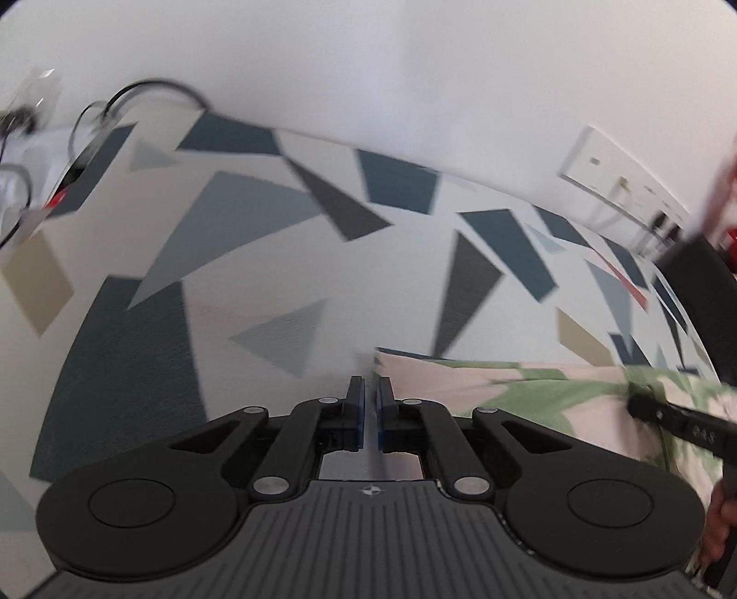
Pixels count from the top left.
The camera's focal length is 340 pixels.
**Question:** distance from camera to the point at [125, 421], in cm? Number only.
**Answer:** 12.8

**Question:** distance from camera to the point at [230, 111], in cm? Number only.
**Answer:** 32.1

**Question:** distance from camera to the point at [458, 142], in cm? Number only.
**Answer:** 38.6

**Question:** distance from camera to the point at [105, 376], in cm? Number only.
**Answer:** 13.6

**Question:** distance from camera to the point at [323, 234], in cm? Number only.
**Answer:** 25.4

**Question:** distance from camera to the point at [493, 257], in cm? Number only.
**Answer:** 31.4

